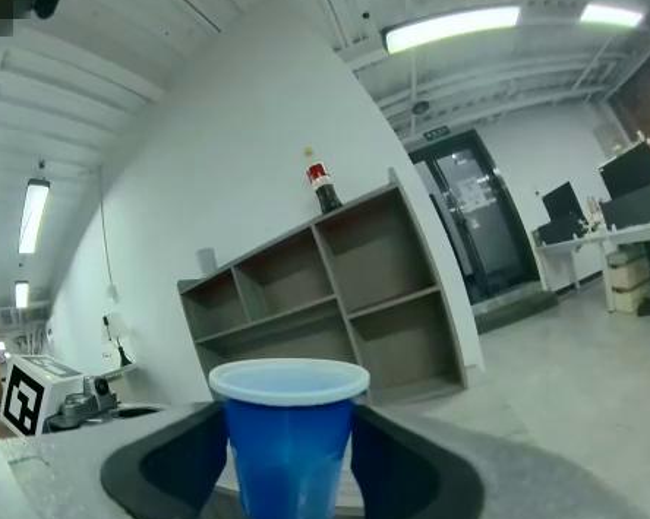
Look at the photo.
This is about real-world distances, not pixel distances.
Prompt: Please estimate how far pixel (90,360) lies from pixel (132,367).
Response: About 1.38 metres.

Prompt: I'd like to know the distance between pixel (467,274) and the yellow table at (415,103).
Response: I can't see the yellow table here.

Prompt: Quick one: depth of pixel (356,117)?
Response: That's 0.75 metres.

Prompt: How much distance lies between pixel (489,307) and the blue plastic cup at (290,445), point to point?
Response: About 3.51 metres apart.

